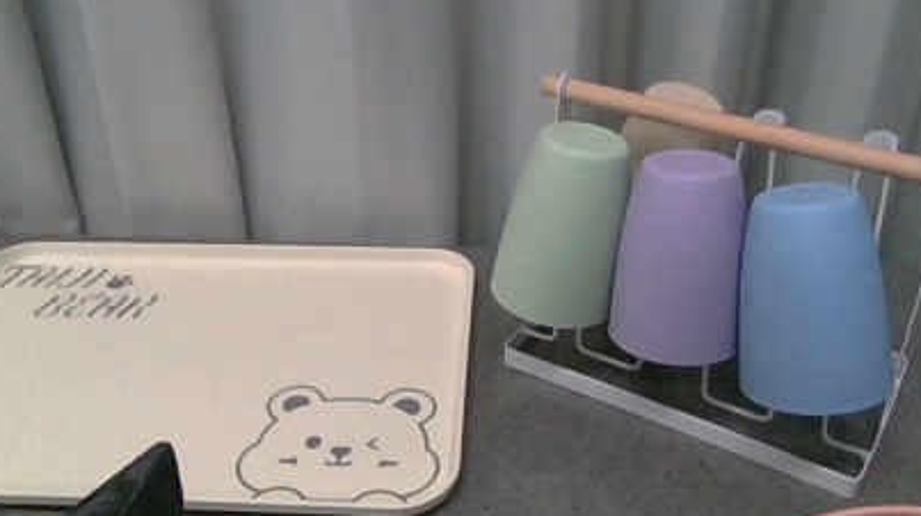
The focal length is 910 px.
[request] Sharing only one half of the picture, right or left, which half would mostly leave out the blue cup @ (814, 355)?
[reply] left
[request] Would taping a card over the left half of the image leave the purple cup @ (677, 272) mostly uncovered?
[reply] yes
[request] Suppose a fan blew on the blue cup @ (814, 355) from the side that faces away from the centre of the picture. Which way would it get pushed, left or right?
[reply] left
